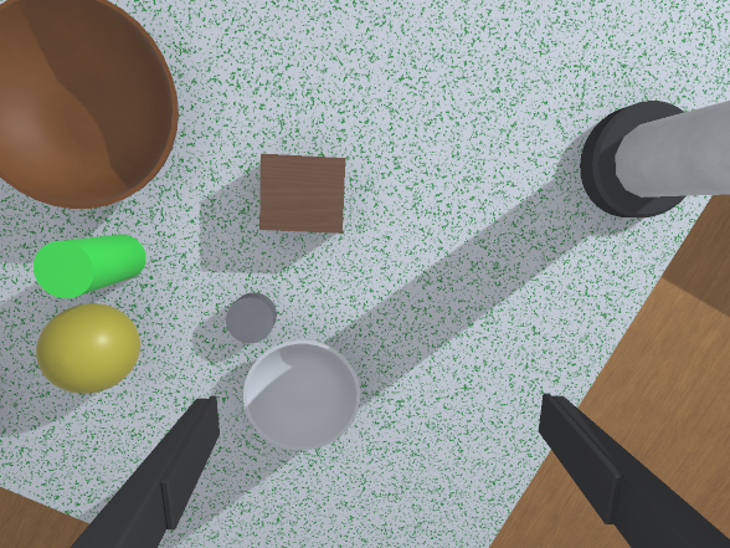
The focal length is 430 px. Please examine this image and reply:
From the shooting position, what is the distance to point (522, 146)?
355 millimetres

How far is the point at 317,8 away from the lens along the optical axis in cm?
32.7

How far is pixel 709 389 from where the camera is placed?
1275 millimetres

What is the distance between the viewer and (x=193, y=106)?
32.9 cm

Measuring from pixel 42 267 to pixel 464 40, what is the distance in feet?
1.113

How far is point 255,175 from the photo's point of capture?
34.1cm

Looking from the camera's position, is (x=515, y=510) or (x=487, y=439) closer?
(x=487, y=439)

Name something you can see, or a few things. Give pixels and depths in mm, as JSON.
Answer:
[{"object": "bowl", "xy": [302, 395], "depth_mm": 366}, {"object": "ball", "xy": [88, 348], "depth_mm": 287}, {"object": "block", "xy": [302, 193], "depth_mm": 310}, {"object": "cylinder", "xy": [251, 317], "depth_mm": 334}]

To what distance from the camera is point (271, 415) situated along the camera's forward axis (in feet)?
1.175

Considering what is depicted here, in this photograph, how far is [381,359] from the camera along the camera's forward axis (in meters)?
0.371

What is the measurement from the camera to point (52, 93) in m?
0.315

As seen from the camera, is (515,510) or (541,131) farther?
(515,510)

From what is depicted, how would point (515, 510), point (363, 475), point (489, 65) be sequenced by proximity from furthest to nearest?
point (515, 510) → point (363, 475) → point (489, 65)

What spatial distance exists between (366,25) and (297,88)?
0.234 feet

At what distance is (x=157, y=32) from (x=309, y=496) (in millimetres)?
401

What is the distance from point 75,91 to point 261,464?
0.334 meters

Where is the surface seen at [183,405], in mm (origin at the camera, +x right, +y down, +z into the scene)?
(-156, 113, 362)

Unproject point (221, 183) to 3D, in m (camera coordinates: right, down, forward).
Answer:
(-0.114, -0.072, 0.339)
